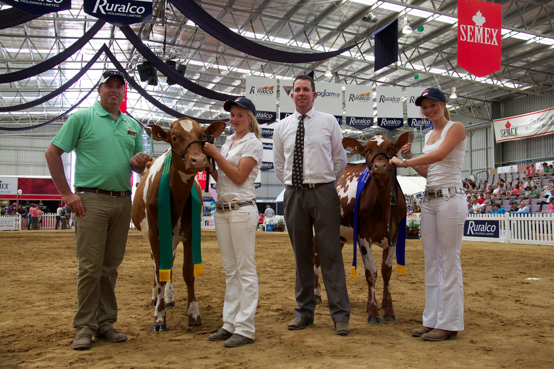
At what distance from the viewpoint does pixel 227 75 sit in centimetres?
2556

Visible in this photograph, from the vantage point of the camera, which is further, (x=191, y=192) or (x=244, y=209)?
(x=191, y=192)

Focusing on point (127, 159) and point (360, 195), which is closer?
point (127, 159)

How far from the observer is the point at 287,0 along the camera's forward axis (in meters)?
18.0

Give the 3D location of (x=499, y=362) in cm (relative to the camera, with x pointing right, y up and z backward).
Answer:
(152, -122, -295)

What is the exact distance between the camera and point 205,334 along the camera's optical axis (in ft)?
12.8

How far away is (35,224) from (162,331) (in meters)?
28.8

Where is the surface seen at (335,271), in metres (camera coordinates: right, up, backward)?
(0.55, -0.81, -3.99)

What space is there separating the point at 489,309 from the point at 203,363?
11.0 ft

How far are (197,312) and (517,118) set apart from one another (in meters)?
29.4

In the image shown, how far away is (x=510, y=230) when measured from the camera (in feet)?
50.7

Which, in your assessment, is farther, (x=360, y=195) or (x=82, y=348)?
(x=360, y=195)

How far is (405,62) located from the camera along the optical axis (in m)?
23.6

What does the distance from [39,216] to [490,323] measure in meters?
31.1

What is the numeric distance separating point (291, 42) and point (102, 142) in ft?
63.7

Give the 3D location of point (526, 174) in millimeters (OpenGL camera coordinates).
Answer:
(14761, 608, -25422)

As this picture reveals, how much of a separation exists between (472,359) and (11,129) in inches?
938

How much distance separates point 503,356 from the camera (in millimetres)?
3082

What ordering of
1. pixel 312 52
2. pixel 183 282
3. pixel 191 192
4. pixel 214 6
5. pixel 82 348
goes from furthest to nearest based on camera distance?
pixel 312 52, pixel 214 6, pixel 183 282, pixel 191 192, pixel 82 348

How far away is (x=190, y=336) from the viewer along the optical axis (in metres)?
3.82

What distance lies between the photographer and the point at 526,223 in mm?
14852

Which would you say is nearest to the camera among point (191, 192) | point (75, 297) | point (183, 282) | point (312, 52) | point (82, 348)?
point (82, 348)

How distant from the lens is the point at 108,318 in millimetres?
3775
